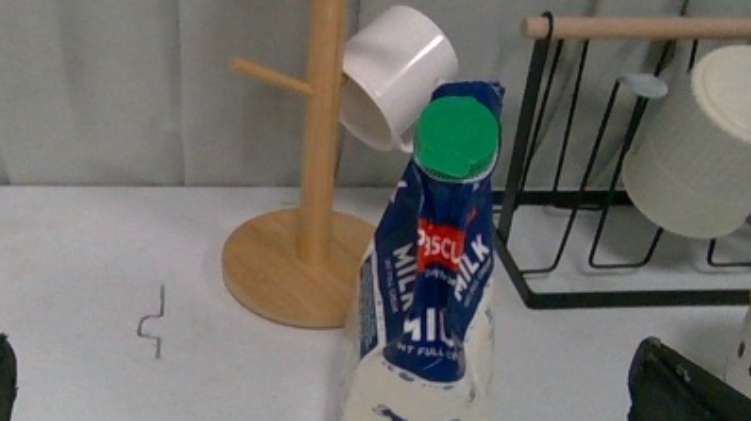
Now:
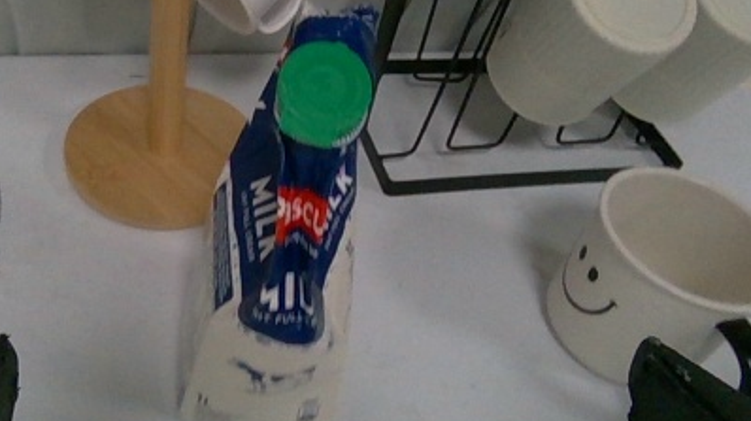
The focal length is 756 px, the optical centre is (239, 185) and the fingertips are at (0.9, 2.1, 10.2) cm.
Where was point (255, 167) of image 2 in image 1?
[397, 238]
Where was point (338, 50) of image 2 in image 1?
[468, 102]
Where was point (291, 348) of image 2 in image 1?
[434, 386]
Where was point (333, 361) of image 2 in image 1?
out of view
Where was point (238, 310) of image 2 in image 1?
[383, 352]
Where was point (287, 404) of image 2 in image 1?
out of view
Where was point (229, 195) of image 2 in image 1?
[374, 264]
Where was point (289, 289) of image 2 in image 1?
[430, 324]
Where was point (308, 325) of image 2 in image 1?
[449, 359]
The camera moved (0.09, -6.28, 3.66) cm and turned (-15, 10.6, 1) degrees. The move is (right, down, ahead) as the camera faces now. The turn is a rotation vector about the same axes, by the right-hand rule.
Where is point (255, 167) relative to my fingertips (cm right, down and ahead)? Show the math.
Match in image 1: (397, 238)
Lens distortion: small
Without the rotation = (397, 238) rotated by (15, -10.6, -1) degrees = (255, 37)
Shift in y = 37 - 167 = -130 px
Pixels from centre = 37 - 185 = -148 px
Depth = (focal length * move down - pixels from centre * move ahead) / shift = (756 * (-6.28) - (-148) * 3.66) / (-130) = (-4747.68 - (-541.68)) / (-130) = -4206 / (-130) = 32.4 cm
Right of the camera = (x - centre x) * depth / focal length = (255 - 239) * 32.4 / 756 = 0.7 cm
Down from the camera = (y - centre y) * depth / focal length = (167 - 185) * 32.4 / 756 = -0.8 cm
From the fingertips = (right, down, depth) - fingertips = (0.7, -0.8, 32.4) - (0.9, 2.1, 10.2) = (-0.2, -2.9, 22.2) cm
Is that point where the fingertips would close? no
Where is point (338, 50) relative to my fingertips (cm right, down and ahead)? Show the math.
Match in image 1: (468, 102)
Lens distortion: small
Without the rotation = (468, 102) rotated by (15, -10.6, -1) degrees = (328, -105)
Shift in y = -105 - 50 = -155 px
Pixels from centre = -105 - 185 = -290 px
Depth = (focal length * move down - pixels from centre * move ahead) / shift = (756 * (-6.28) - (-290) * 3.66) / (-155) = (-4747.68 - (-1061.4)) / (-155) = -3686.28 / (-155) = 23.8 cm
Right of the camera = (x - centre x) * depth / focal length = (338 - 239) * 23.8 / 756 = 3.1 cm
Down from the camera = (y - centre y) * depth / focal length = (50 - 185) * 23.8 / 756 = -4.2 cm
From the fingertips = (right, down, depth) - fingertips = (3.1, -4.2, 23.8) - (0.9, 2.1, 10.2) = (2.2, -6.3, 13.6) cm
Is that point where the fingertips would close? no
